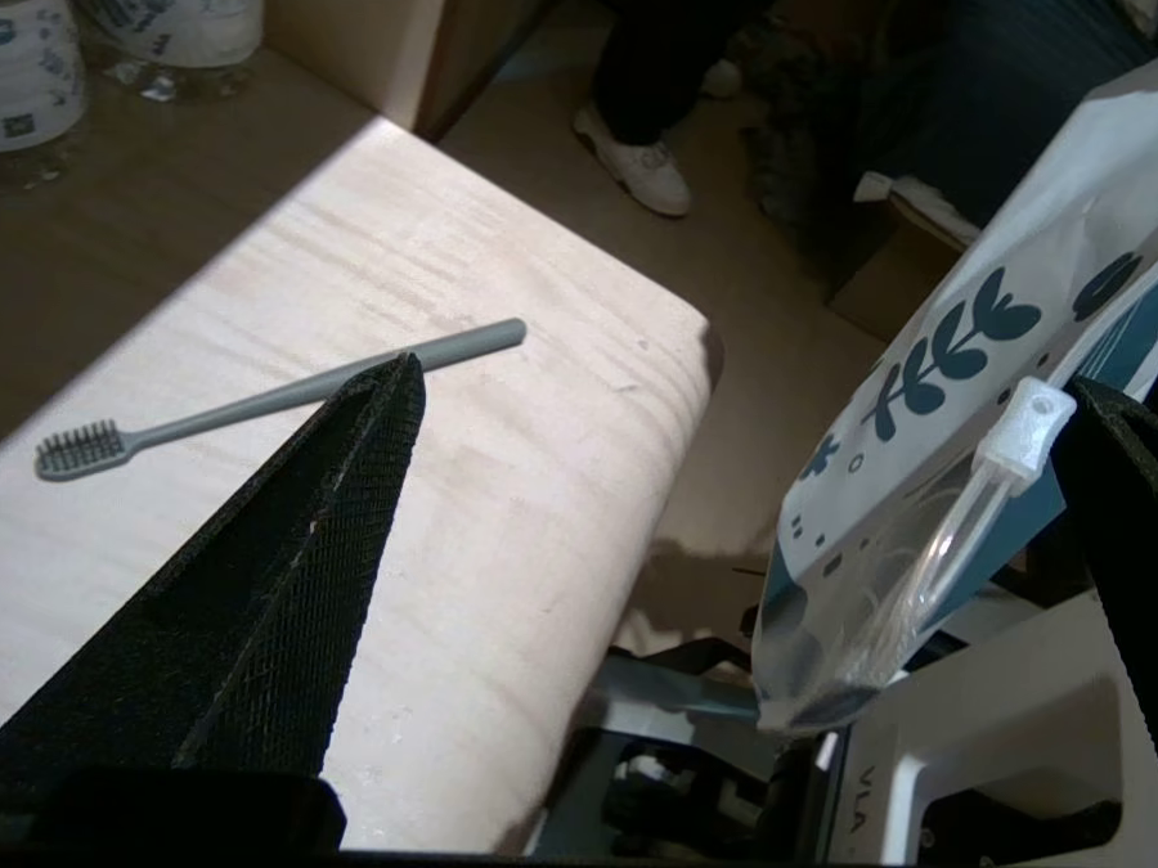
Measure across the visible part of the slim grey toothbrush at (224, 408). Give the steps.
Real span ≈ 17.8 cm
Endpoints: (35, 466), (520, 320)
Span in the image = √((520 - 35)² + (466 - 320)²) = 506 px
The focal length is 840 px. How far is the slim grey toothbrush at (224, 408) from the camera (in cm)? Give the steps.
Depth = focal length × real span / span in the image = 840 × 17.8 / 506 = 29.5 cm
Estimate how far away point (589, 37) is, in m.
1.75
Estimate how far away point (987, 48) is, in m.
1.21
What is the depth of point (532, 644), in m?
0.30
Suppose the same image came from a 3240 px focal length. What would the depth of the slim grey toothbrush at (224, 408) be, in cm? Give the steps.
Depth = focal length × real span / span in the image = 3240 × 17.8 / 506 = 114.0 cm
